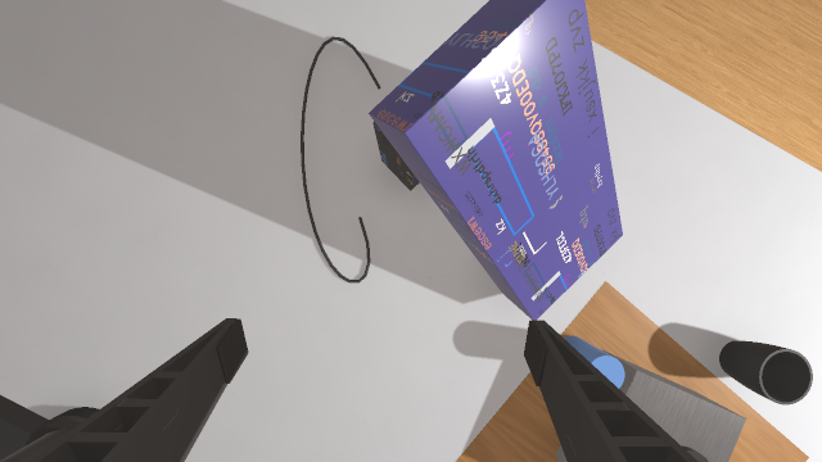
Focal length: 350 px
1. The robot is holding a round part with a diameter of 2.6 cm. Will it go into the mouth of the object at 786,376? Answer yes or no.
Yes
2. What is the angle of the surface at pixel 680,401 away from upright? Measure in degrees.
90
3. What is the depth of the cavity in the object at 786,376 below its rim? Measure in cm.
4.0
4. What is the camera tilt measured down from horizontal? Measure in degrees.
88
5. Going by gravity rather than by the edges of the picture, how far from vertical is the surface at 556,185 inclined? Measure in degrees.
49
